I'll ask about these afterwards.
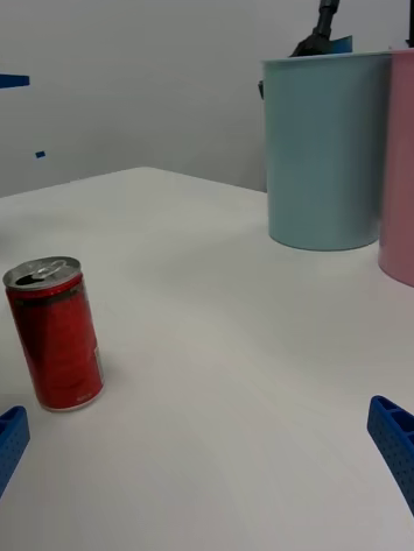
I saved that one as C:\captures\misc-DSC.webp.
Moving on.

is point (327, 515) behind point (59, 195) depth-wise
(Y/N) N.
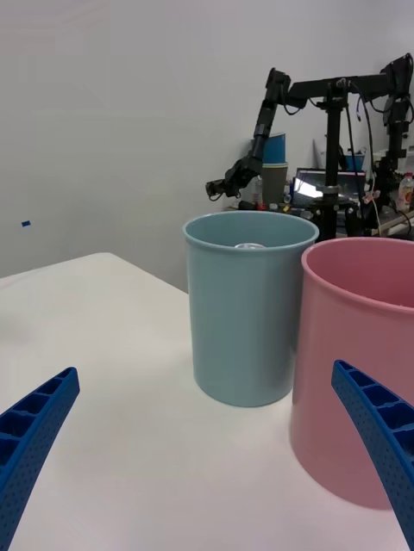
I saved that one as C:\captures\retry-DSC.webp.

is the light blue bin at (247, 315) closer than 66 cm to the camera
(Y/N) Y.
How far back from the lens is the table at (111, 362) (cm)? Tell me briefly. The camera depth at the table at (111, 362) is 53.0 cm.
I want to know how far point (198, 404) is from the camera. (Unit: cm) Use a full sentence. From where the picture was taken, point (198, 404) is about 44.6 cm away.
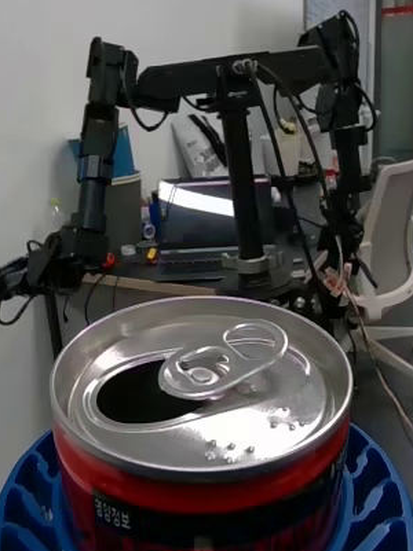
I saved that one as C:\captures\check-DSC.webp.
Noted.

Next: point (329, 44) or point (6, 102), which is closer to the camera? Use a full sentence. When point (329, 44) and point (6, 102) are compared by distance to the camera, the closer is point (329, 44).
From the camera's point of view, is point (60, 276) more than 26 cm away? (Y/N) Y.
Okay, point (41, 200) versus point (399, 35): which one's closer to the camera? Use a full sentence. Between point (41, 200) and point (399, 35), the one that comes first in depth is point (41, 200).
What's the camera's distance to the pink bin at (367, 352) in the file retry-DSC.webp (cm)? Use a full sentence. The depth of the pink bin at (367, 352) in the file retry-DSC.webp is 25.6 cm.
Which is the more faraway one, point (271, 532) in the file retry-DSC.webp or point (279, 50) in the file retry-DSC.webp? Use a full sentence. Of the pair point (271, 532) in the file retry-DSC.webp and point (279, 50) in the file retry-DSC.webp, the one farther out is point (279, 50) in the file retry-DSC.webp.
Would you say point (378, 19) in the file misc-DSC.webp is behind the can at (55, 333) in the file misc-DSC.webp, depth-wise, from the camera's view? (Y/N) Y.
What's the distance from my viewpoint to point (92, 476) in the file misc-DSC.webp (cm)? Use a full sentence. By my estimate, point (92, 476) in the file misc-DSC.webp is 27.5 cm from the camera.
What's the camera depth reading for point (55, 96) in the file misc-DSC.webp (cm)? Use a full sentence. The distance from the camera to point (55, 96) in the file misc-DSC.webp comes out to 146.3 cm.
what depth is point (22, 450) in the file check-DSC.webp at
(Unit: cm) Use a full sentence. Point (22, 450) in the file check-DSC.webp sits 172.2 cm from the camera.
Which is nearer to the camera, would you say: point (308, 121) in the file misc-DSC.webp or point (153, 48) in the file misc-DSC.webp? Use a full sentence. Depth-wise, of point (308, 121) in the file misc-DSC.webp and point (153, 48) in the file misc-DSC.webp, the nearer is point (308, 121) in the file misc-DSC.webp.
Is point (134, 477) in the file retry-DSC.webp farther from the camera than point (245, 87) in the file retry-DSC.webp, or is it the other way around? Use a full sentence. For point (134, 477) in the file retry-DSC.webp versus point (245, 87) in the file retry-DSC.webp, the deeper object is point (245, 87) in the file retry-DSC.webp.
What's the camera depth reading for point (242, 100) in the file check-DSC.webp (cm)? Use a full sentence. Point (242, 100) in the file check-DSC.webp has a depth from the camera of 63.2 cm.
